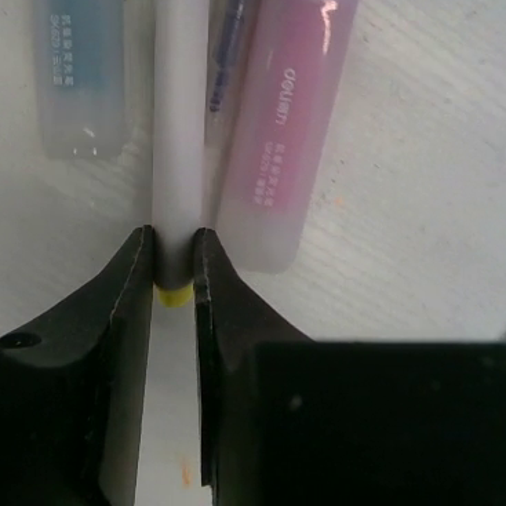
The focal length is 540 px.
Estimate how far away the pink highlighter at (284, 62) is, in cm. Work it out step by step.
Actual size ≈ 2.4 cm
Endpoints: (249, 54), (339, 75)
Size in pixels = √((339 - 249)² + (75 - 54)²) = 92 px
Distance = focal length · actual size / size in pixels = 540 · 2.4 / 92 = 14.1 cm
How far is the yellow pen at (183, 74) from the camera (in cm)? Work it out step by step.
Actual size ≈ 1.3 cm
Endpoints: (154, 74), (205, 75)
Size in pixels = √((205 - 154)² + (75 - 74)²) = 51 px
Distance = focal length · actual size / size in pixels = 540 · 1.3 / 51 = 13.8 cm
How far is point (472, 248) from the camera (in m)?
0.158
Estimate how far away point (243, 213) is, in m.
0.152
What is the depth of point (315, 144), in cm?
14.4
